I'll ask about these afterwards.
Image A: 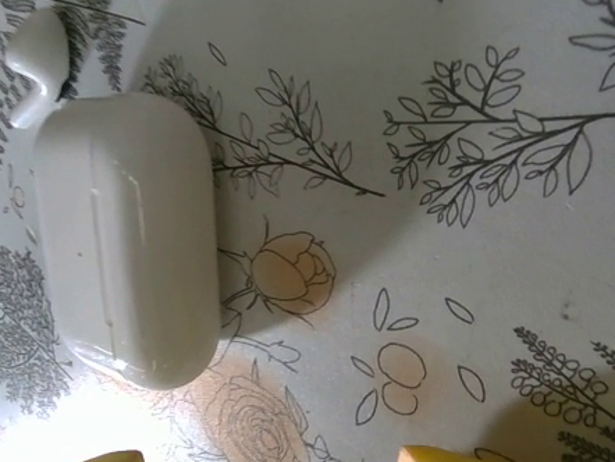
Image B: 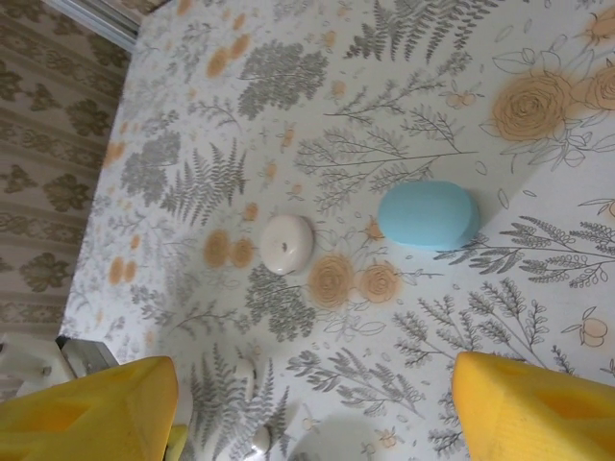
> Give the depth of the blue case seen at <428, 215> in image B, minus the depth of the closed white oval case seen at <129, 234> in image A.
121 millimetres.
